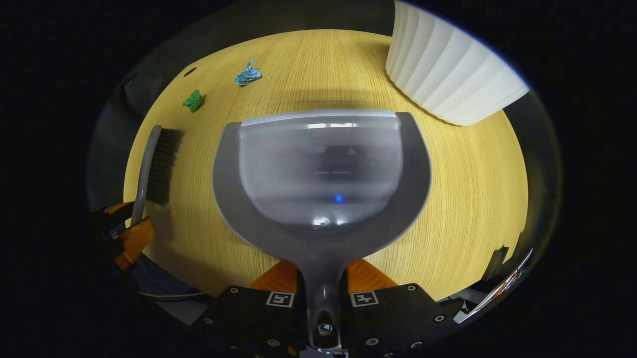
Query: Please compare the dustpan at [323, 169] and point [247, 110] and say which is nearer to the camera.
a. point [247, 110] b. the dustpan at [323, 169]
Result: b.
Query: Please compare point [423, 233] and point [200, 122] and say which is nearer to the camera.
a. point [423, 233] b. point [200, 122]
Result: a.
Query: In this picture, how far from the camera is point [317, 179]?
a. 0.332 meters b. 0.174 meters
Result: b.
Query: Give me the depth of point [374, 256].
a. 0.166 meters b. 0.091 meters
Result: a.
